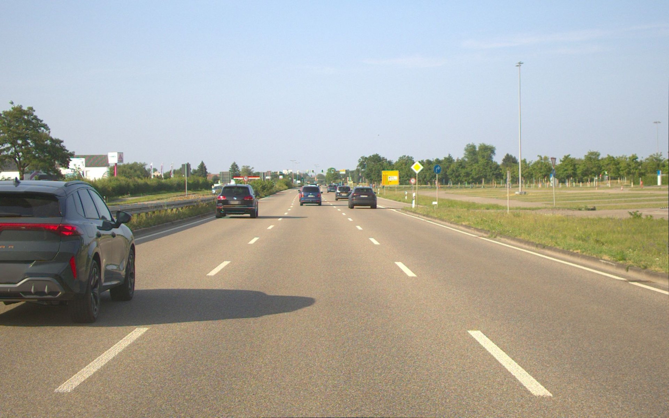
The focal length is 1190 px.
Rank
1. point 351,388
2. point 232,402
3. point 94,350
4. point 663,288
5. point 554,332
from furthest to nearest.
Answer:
point 663,288 → point 554,332 → point 94,350 → point 351,388 → point 232,402

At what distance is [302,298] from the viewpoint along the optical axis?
16.4 m

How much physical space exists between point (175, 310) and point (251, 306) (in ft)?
3.57

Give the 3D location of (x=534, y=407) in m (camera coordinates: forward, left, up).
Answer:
(8.48, -1.43, -1.43)

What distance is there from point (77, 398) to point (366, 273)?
1303 centimetres

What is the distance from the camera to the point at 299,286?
18.4 metres

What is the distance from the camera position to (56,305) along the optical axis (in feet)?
37.7

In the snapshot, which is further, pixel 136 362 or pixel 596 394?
pixel 136 362

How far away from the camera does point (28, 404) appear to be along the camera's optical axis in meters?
8.32

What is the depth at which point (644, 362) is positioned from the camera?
418 inches

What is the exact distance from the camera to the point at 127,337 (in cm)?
1213

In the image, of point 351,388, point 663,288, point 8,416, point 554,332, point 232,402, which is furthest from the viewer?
point 663,288

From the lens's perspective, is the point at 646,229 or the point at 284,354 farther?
the point at 646,229

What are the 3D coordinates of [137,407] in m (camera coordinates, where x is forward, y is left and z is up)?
(8.34, 1.36, -1.41)

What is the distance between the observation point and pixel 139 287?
18.2m

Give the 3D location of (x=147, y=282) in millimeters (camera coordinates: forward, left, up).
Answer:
(18904, 2923, -1221)

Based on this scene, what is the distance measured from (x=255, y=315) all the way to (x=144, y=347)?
119 inches

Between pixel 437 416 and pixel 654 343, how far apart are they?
4.74 metres

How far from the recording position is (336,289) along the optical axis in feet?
59.3

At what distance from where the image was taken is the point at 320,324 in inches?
528

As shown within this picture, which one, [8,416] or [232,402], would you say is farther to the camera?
[232,402]

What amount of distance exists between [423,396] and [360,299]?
7622 millimetres

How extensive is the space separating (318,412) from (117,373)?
7.69 ft
